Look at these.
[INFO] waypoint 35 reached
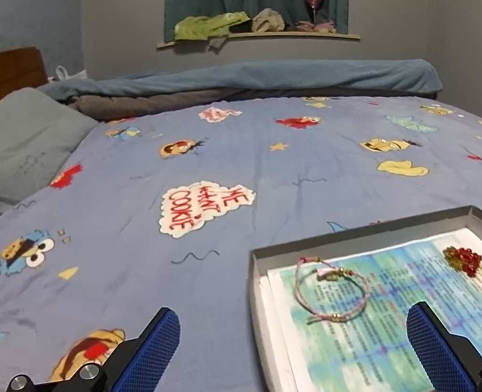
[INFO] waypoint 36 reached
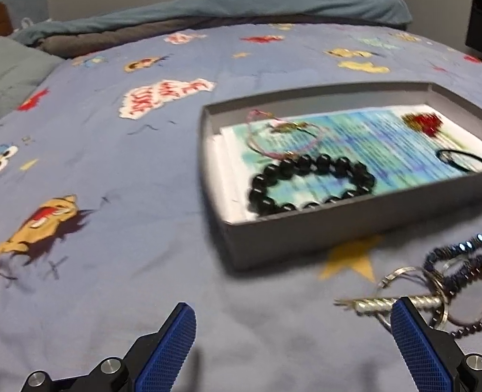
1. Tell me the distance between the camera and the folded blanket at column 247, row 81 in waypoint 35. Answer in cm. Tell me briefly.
Around 114 centimetres.
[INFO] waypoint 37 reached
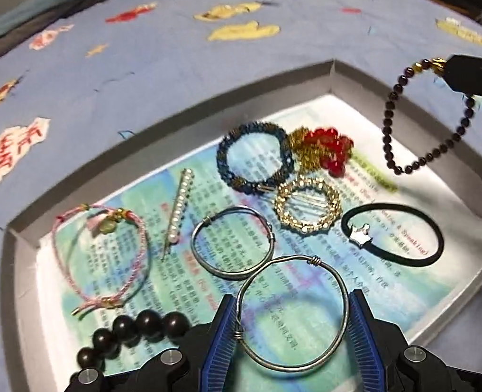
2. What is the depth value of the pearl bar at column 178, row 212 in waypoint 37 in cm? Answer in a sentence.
It's roughly 18 centimetres from the lens.
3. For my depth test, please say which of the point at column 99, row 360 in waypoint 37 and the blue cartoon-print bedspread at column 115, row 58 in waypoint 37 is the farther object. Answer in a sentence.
That would be the blue cartoon-print bedspread at column 115, row 58 in waypoint 37.
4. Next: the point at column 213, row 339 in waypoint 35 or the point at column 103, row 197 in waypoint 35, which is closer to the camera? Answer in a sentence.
The nearer one is the point at column 213, row 339 in waypoint 35.
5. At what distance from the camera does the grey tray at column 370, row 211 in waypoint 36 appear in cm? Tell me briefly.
About 15 centimetres from the camera.
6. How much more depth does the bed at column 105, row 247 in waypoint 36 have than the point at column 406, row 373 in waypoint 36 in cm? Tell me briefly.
7 centimetres farther.
